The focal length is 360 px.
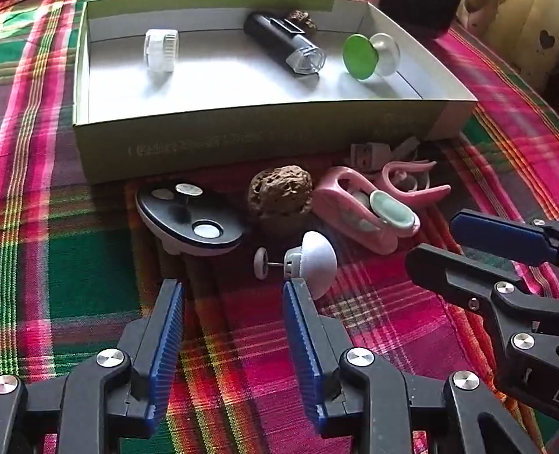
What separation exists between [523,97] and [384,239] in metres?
0.337

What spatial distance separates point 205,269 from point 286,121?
7.5 cm

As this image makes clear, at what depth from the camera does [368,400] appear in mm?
69

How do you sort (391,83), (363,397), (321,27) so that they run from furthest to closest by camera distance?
(321,27)
(391,83)
(363,397)

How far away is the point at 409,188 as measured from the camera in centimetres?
17.6

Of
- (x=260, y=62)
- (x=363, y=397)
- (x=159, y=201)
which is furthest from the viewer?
(x=260, y=62)

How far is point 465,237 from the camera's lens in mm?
167

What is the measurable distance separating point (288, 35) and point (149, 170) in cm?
14.2

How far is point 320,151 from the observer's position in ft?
0.609

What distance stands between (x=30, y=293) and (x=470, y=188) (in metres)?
0.244

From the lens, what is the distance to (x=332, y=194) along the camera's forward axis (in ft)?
0.493

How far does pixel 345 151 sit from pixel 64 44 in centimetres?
21.6

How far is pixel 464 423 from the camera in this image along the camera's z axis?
0.059m

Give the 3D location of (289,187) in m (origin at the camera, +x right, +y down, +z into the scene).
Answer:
(0.004, -0.015, 0.135)

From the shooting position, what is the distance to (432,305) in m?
0.153

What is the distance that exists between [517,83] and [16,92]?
1.700ft

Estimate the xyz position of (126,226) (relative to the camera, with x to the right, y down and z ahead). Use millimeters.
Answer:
(-64, 0, 141)

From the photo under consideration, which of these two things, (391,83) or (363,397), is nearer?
(363,397)

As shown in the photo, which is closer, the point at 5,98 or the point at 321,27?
the point at 5,98

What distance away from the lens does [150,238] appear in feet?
0.463

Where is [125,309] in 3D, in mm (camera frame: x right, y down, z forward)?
(-57, 32, 123)

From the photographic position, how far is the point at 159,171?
15.5 centimetres

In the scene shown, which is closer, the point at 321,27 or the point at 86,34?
the point at 86,34
